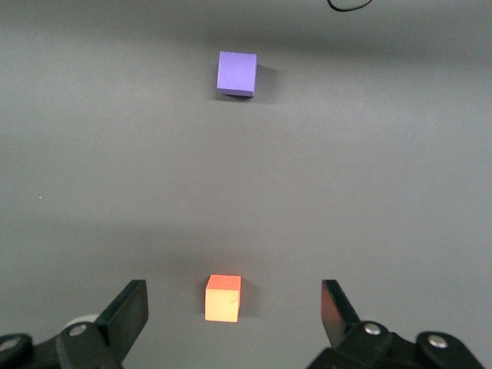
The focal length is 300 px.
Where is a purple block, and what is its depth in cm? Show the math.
Pixel: (236, 78)
Edges: (235, 94), (238, 53)
Span in pixels = √((238 − 235)² + (94 − 53)²) = 41 px
Real span ≈ 6.7 cm
Depth = focal length × real span / span in pixels = 300 × 6.7 / 41 = 49.0 cm
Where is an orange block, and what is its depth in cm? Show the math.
Pixel: (223, 294)
Edges: (221, 320), (224, 275)
Span in pixels = √((224 − 221)² + (320 − 275)²) = 45 px
Real span ≈ 8.2 cm
Depth = focal length × real span / span in pixels = 300 × 8.2 / 45 = 54.7 cm
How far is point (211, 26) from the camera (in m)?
0.543
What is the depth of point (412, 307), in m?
0.591
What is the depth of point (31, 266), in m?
0.612
